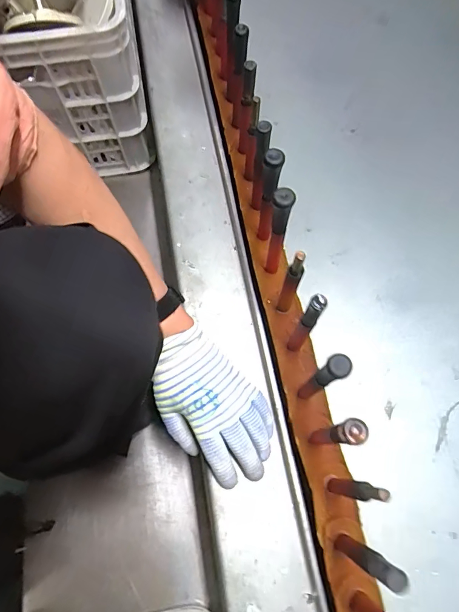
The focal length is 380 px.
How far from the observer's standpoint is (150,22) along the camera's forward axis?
68.3 cm

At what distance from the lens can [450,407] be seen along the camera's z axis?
45.7 centimetres

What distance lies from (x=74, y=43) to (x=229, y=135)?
0.25 m

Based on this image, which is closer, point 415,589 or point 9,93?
point 9,93

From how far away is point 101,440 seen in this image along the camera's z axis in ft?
1.95

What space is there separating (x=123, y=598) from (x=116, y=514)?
10.7 centimetres

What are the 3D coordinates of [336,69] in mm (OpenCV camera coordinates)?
(175, -388, 631)

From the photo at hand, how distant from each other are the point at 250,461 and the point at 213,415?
6.4 cm

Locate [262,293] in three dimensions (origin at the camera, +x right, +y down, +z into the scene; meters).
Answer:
(0.043, -0.016, 0.494)

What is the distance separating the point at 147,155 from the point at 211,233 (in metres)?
0.32

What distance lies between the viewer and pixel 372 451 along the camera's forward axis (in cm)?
43.2

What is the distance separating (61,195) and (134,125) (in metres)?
0.43

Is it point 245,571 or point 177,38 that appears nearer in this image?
point 245,571

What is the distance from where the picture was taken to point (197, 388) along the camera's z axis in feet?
1.32

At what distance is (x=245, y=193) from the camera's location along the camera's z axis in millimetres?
561

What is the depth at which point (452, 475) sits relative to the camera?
0.43m

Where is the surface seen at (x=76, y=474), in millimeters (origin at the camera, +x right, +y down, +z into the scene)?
(-236, 259, 579)

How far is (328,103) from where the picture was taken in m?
0.75

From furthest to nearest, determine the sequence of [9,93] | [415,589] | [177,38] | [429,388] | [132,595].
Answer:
1. [177,38]
2. [132,595]
3. [429,388]
4. [415,589]
5. [9,93]

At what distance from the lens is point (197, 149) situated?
23.58 inches

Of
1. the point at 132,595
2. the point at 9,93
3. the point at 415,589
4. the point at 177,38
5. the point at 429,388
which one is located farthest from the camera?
the point at 177,38

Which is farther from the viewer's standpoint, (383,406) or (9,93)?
(383,406)

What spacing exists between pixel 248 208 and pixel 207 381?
10.01 inches
